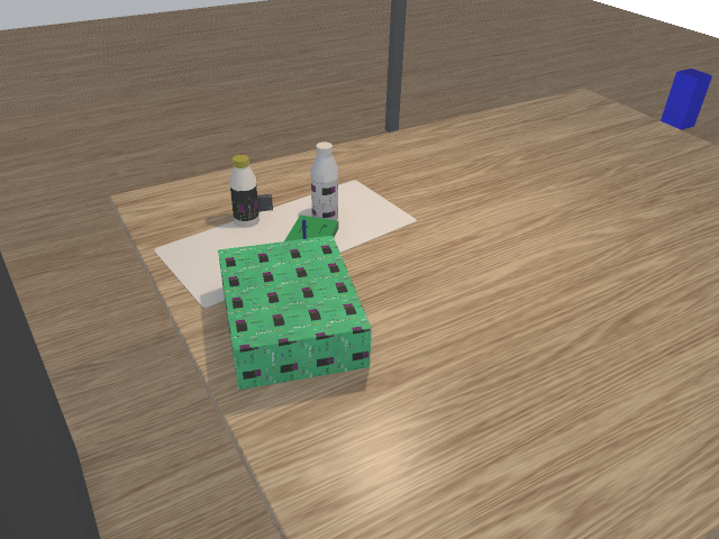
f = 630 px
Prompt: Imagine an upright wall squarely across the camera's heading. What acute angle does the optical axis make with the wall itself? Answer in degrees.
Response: 54

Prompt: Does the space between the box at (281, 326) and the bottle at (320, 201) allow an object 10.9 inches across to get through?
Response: Nope

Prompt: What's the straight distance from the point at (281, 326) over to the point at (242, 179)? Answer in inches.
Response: 15.5

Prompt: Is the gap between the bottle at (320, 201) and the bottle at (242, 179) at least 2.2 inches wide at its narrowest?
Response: Yep

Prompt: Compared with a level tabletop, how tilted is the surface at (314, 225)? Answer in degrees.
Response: 0

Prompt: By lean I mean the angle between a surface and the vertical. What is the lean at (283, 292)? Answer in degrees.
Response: 90

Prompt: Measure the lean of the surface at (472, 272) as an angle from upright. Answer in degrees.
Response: 90

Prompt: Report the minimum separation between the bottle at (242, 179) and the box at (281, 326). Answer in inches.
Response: 7.0

